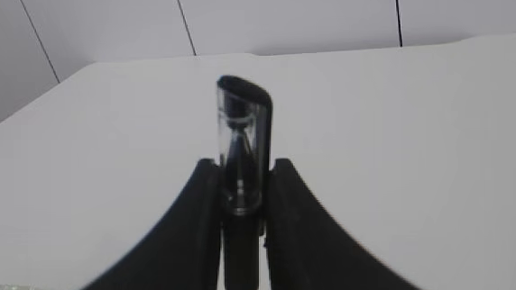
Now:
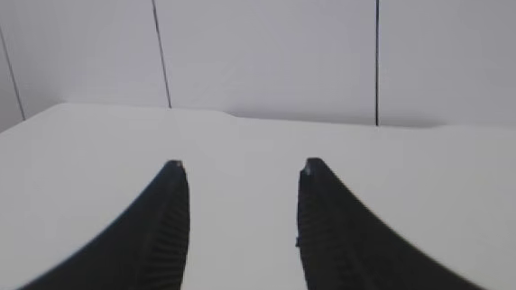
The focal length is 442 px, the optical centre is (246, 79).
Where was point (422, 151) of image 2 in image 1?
[448, 64]
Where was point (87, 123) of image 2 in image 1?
[118, 80]
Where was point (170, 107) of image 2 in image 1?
[195, 55]
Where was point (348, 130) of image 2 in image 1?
[372, 54]
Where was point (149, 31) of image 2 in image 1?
out of view
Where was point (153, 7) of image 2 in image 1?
out of view
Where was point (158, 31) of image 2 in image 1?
out of view
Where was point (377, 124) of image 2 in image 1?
[401, 45]
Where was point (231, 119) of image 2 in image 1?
[255, 59]
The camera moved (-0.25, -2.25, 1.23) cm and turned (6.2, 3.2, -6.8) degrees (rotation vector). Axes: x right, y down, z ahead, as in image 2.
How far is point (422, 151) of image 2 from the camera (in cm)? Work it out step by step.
In image 1: (448, 64)
Lens distortion: small
Corrected for the turn = (448, 64) rotated by (-6.2, -3.2, 6.8) degrees = (417, 134)
Disparity in y = 134 − 151 = -17 px
Pixels from centre = 134 − 79 = 55 px
Depth = (focal length × move down − pixels from centre × move ahead) ÷ disparity = (442 × (-2.25) − 55 × 1.23) ÷ (-17) = (-994.5 − 67.65) ÷ (-17) = -1062.15 ÷ (-17) = 62.5 cm
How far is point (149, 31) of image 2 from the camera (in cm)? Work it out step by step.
In image 1: out of view, so can't triangulate
Depth by eye ≈ 82.9 cm
